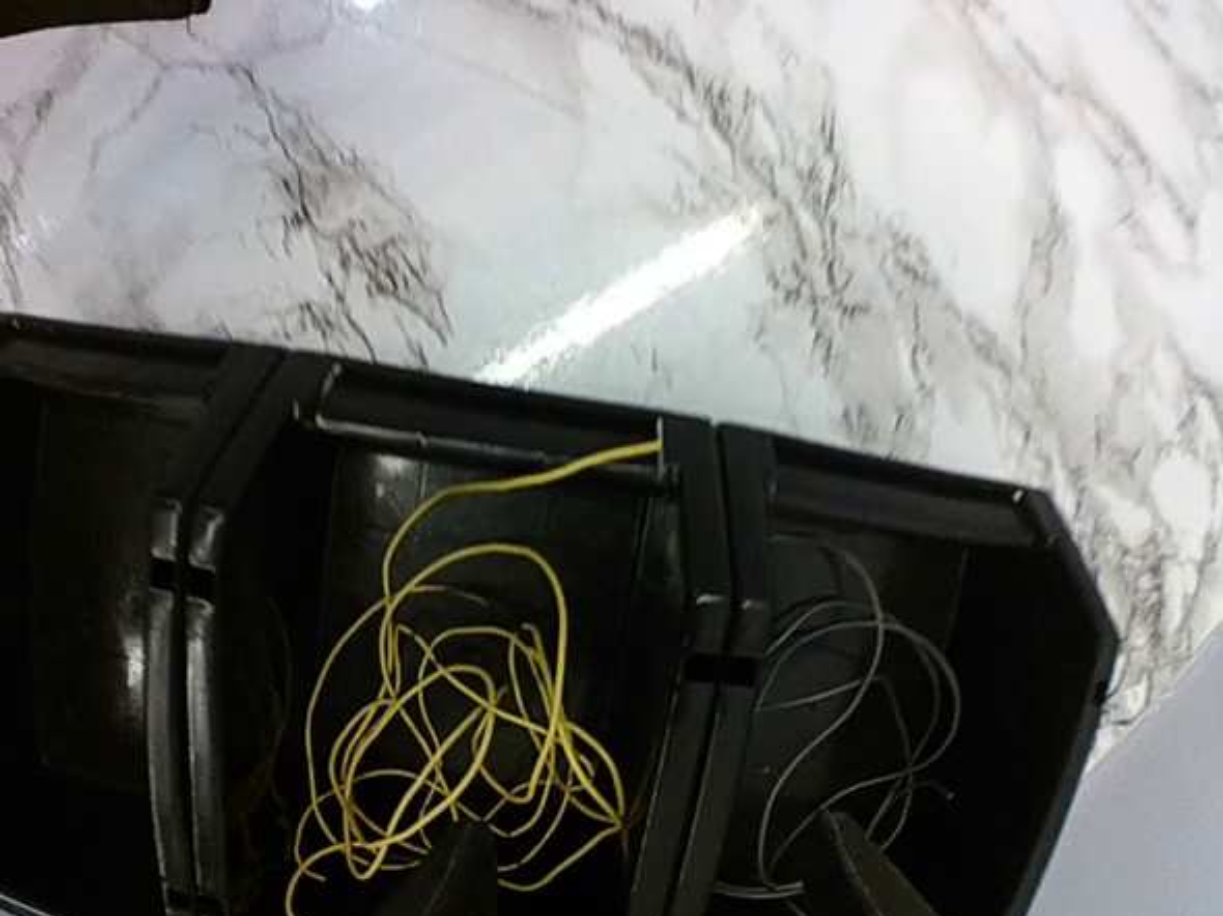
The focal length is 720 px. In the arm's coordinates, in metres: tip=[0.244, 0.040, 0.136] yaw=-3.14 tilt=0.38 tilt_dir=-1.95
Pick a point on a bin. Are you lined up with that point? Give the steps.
Bin: at (656, 912)
Spot straight below the gripper: (586, 616)
Offset right in the picture ≈ 0.009 m
Offset up in the picture ≈ -0.057 m
Picture right, in the arm's axes = (cos(yaw), sin(yaw)) = (cos(-3.14), sin(-3.14)) = (-1.000, -0.002)
Picture up, in the arm's axes = (-sin(yaw), cos(yaw)) = (0.002, -1.000)
Move = offset right * picture right + offset up * picture up = 0.009 * (-1.000, -0.002) + (-0.057) * (0.002, -1.000) = (-0.009, 0.057) m
Target = tip + move = (0.244, 0.040) + (-0.009, 0.057) = (0.235, 0.097) m
Distance to move = sqrt((-0.009)^2 + 0.057^2) = 0.058 m
Lined up (within 0.02 m)? 0.058 >= 0.02, so no
